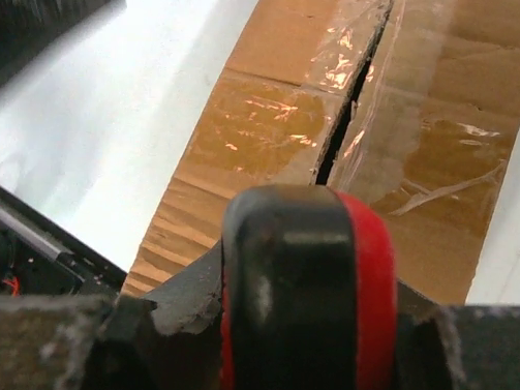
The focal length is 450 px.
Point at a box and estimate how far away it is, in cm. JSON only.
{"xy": [367, 98], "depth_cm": 20.3}
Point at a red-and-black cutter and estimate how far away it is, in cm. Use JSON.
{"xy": [310, 277], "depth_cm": 6.0}
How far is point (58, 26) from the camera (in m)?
0.133
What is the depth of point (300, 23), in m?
0.222
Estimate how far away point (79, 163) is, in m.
0.479
